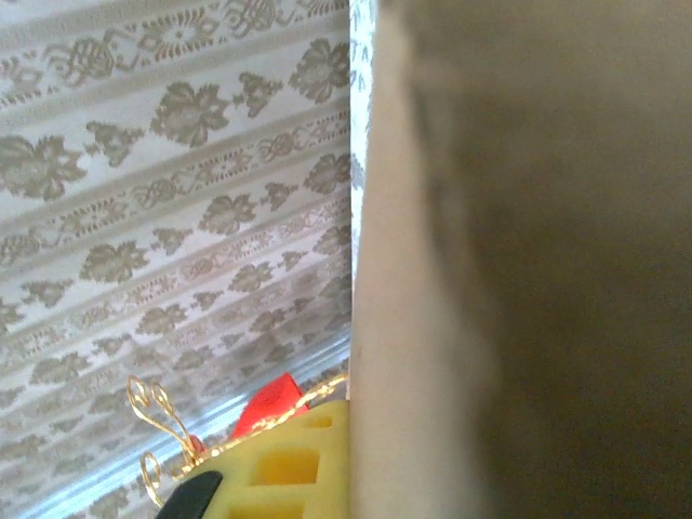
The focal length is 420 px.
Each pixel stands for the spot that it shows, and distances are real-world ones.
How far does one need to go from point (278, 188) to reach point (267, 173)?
0.100ft

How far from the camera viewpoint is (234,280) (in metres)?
0.600

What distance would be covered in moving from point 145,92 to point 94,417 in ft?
1.839

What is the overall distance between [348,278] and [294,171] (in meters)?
0.311

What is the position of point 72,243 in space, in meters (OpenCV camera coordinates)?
(-0.276, -0.015, 0.418)

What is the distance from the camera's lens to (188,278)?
1.797 ft

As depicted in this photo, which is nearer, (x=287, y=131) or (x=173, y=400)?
(x=287, y=131)

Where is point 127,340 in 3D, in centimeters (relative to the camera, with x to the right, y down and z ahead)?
(-30.3, 11.0, 57.2)

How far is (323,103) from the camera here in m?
0.451

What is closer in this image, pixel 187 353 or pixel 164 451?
pixel 187 353

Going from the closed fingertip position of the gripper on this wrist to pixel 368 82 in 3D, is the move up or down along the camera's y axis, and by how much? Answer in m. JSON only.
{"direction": "up", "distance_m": 0.201}

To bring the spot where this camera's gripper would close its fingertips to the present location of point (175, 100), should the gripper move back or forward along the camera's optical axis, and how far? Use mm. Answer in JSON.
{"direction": "forward", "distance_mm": 273}

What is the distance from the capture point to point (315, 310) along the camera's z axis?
799 mm

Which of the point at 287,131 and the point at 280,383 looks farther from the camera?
the point at 280,383

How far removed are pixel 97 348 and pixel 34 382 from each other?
0.084 m

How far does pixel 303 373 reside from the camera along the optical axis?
2.980 feet

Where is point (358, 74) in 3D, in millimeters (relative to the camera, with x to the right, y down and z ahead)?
(9, -178, 404)

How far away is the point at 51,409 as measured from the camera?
59.4 centimetres

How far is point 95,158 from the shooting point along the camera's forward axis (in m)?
0.367

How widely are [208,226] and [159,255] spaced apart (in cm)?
6.5

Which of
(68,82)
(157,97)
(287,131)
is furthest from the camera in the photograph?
(287,131)

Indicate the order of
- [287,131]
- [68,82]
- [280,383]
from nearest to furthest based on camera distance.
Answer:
1. [68,82]
2. [287,131]
3. [280,383]

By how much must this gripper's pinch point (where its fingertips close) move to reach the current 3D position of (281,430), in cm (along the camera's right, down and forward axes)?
(-1.3, -0.5, -1.7)

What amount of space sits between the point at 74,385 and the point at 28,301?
0.200 m

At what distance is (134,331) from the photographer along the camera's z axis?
56.7 centimetres

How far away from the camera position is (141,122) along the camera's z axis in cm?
36.5

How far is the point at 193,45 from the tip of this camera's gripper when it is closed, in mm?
348
